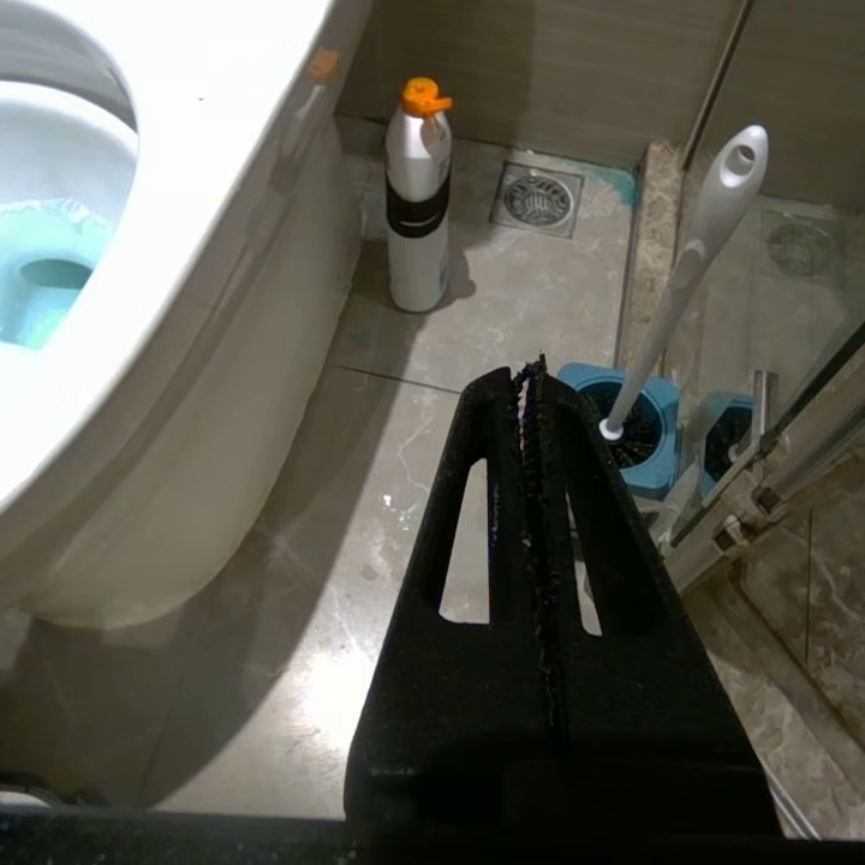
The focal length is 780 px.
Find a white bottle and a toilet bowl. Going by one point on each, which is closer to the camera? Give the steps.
White bottle: pixel (419, 124), depth ≈ 63.4 cm
Toilet bowl: pixel (13, 208), depth ≈ 56.2 cm
Comparison: 56.2 < 63.4
Answer: toilet bowl
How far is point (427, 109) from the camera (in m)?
0.62
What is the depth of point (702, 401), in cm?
55.2
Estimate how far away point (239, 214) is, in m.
0.42
